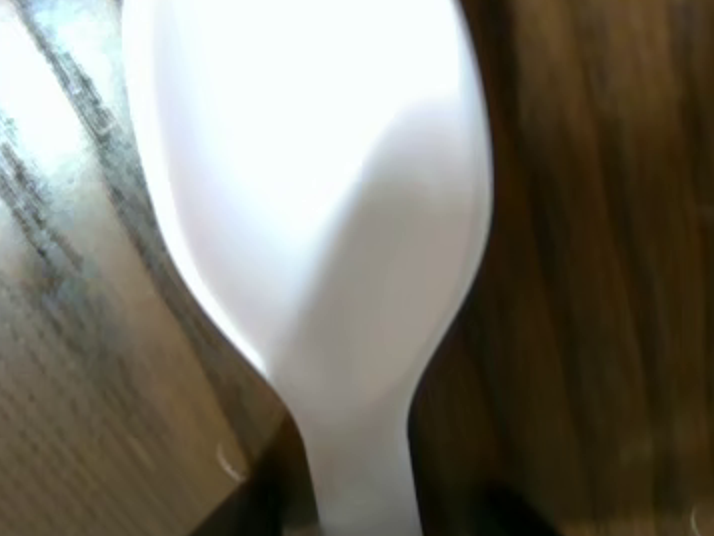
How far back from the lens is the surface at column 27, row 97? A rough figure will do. Roughly 7 cm from the viewpoint.
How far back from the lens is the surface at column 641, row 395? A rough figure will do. Roughly 8 cm from the viewpoint.
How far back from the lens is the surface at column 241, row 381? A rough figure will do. Roughly 9 cm from the viewpoint.
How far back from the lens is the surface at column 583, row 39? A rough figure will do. Roughly 6 cm from the viewpoint.
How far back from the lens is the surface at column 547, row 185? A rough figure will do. Roughly 7 cm from the viewpoint.
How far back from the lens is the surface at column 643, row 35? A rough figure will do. Roughly 6 cm from the viewpoint.
